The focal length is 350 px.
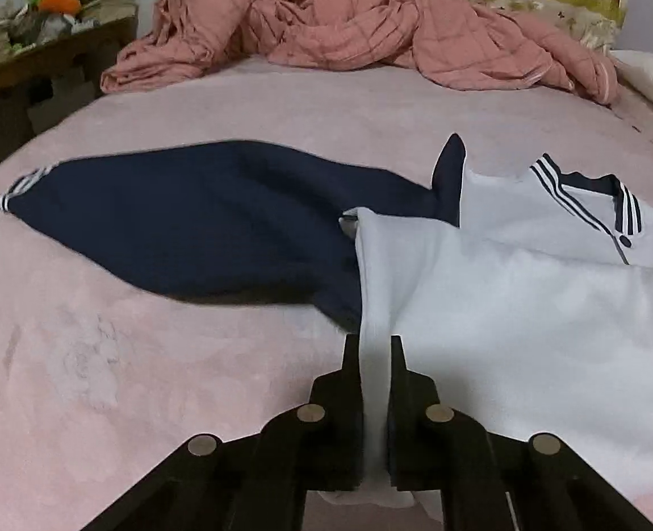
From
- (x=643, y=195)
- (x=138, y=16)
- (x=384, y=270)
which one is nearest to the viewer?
(x=384, y=270)

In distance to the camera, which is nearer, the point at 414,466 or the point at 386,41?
the point at 414,466

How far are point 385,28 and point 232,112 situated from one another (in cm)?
51.7

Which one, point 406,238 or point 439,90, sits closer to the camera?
point 406,238

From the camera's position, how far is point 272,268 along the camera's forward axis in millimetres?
238

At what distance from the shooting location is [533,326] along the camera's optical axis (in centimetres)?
18.8

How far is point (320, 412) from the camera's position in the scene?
77 mm

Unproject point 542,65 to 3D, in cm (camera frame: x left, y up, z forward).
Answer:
(-63.0, 60.1, 76.5)

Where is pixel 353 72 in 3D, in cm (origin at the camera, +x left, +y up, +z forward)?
(-5.6, 47.0, 75.7)

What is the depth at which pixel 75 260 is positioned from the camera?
10.20 inches

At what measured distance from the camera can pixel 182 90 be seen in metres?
0.66

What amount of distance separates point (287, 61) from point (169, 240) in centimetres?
74.3

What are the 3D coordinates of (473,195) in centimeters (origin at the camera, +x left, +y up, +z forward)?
(-15.3, 7.3, 33.6)

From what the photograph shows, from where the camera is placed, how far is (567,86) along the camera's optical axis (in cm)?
80.9

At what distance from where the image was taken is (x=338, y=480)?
0.212 ft

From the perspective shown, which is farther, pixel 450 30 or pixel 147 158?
pixel 450 30

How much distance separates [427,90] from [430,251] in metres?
0.62

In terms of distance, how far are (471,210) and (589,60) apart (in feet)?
3.30

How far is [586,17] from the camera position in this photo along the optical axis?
72.6 centimetres

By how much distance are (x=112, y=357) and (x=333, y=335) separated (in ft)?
0.49

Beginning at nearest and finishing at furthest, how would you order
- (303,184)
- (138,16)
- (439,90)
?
1. (303,184)
2. (439,90)
3. (138,16)

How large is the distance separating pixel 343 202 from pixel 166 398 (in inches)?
7.94

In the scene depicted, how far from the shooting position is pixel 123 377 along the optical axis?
185 mm
